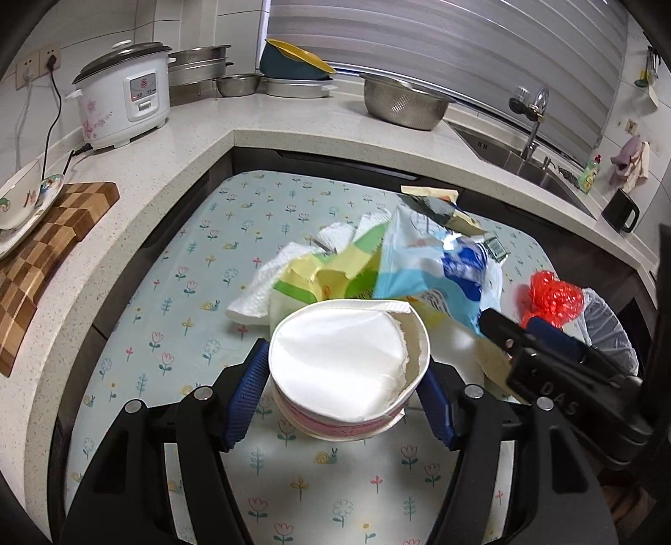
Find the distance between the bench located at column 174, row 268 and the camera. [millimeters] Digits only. 288
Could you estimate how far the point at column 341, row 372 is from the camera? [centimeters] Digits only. 9.0
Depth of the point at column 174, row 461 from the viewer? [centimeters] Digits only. 14.6
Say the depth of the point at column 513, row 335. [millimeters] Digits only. 119
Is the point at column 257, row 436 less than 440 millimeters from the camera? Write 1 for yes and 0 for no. 1
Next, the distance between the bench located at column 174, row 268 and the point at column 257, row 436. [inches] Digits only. 9.0
